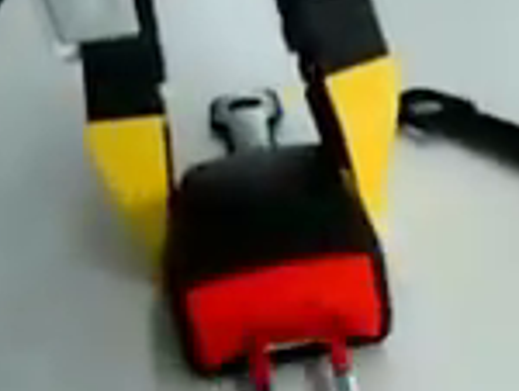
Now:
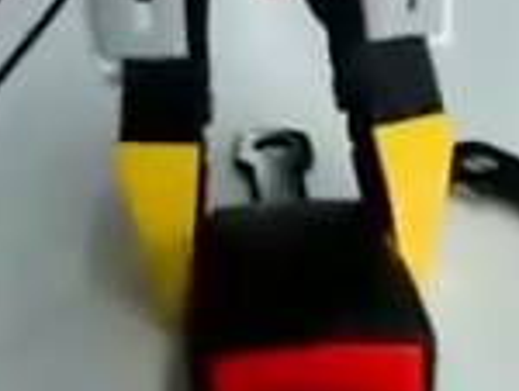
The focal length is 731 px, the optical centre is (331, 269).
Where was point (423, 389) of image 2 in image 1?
[380, 298]
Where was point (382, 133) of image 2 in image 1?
[333, 81]
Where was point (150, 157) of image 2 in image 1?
[119, 132]
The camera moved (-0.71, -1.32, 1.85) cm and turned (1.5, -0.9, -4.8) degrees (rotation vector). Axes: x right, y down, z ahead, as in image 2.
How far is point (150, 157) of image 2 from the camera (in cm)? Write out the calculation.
In image 1: (119, 132)
Lens distortion: too large to triangulate
Depth ≈ 17.3 cm
